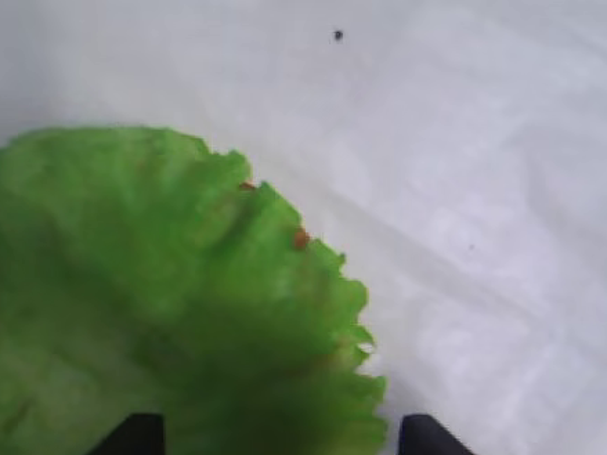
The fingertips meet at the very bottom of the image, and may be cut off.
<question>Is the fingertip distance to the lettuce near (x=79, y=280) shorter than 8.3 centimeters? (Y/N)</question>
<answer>Y</answer>
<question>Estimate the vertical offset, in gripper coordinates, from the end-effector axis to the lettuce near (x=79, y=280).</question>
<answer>2.2 centimeters up</answer>
